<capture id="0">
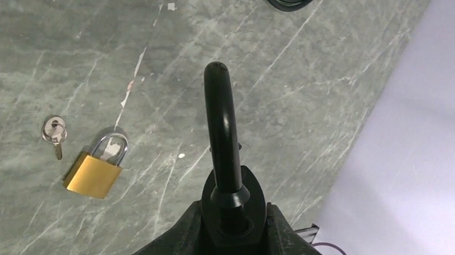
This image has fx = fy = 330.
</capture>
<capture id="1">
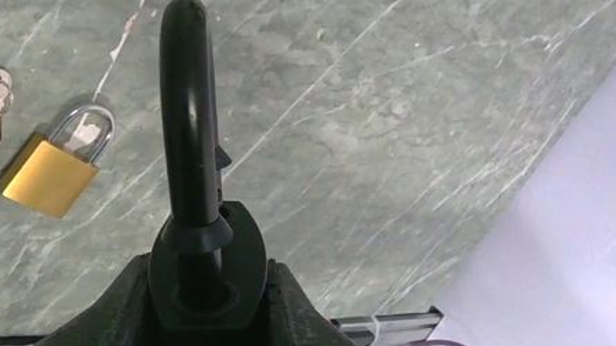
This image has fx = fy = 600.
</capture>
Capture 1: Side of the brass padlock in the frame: left.
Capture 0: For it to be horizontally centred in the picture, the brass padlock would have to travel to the right.
